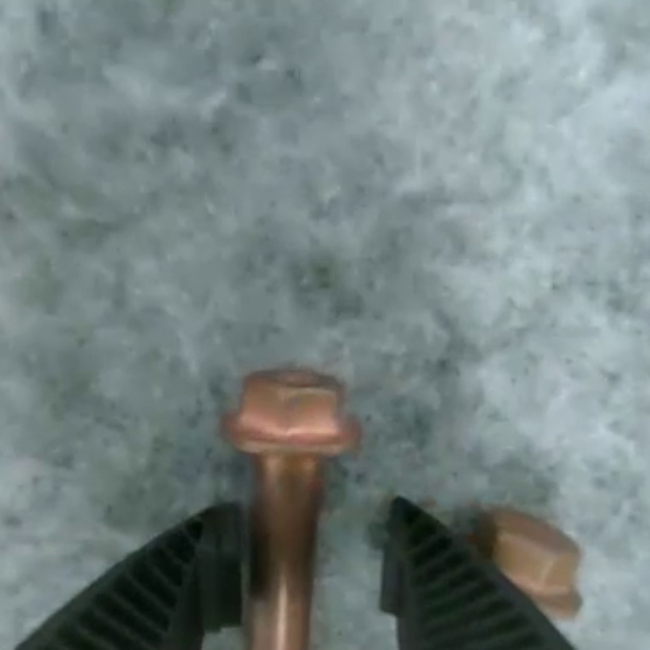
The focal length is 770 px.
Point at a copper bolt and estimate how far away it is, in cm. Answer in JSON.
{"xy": [531, 550], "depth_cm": 11.1}
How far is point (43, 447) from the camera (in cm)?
12.4
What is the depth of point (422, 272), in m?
0.12
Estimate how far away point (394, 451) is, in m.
0.12
